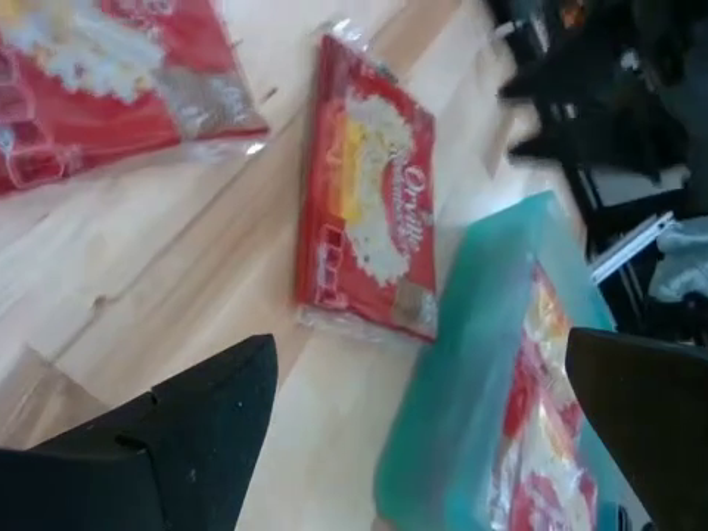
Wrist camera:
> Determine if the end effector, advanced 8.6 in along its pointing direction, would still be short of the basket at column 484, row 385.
no
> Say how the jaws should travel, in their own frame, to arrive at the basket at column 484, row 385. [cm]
Shift 4.7 cm to the right, 9.1 cm down and 12.4 cm forward.
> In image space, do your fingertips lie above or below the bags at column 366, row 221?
The fingertips appear below the bags at column 366, row 221 in the image.
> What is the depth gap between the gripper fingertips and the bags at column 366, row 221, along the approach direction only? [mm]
It's 159 mm.
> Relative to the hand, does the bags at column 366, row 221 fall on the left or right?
Left, no doubt.
